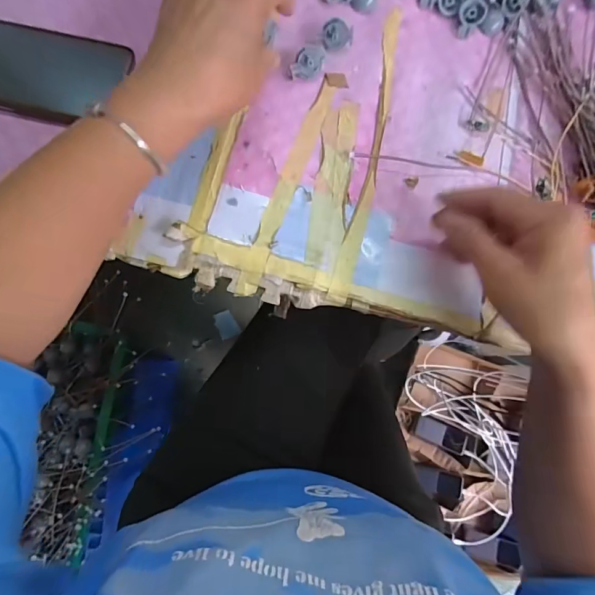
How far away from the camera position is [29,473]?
242mm

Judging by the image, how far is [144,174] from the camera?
10.48 inches

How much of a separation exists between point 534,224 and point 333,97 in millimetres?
208

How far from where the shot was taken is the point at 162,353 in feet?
3.27

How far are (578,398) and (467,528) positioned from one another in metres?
0.87

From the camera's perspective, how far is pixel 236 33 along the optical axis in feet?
0.85

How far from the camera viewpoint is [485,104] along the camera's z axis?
37.6cm

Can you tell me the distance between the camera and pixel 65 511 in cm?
56.3

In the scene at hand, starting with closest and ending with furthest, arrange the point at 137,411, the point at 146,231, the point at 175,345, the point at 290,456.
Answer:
the point at 146,231 → the point at 290,456 → the point at 137,411 → the point at 175,345

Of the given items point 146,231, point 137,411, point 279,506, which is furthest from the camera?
point 137,411

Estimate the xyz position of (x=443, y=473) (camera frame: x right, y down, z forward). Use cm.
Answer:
(35.0, 42.4, 95.5)

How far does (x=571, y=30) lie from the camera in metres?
0.38

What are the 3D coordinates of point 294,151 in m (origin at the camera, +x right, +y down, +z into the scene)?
(-0.003, -0.128, 0.349)

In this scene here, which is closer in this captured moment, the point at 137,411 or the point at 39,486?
the point at 39,486

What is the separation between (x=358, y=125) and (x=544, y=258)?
0.20m

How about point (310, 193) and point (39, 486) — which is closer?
point (310, 193)

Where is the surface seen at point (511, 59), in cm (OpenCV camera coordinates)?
(20.6, -22.9, 38.2)

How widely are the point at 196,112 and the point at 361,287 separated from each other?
186mm

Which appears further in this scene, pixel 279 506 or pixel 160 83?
pixel 279 506

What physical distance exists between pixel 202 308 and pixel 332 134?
755 millimetres

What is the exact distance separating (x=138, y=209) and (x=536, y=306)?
30.8cm

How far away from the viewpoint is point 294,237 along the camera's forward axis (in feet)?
1.12

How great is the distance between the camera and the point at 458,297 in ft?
1.14
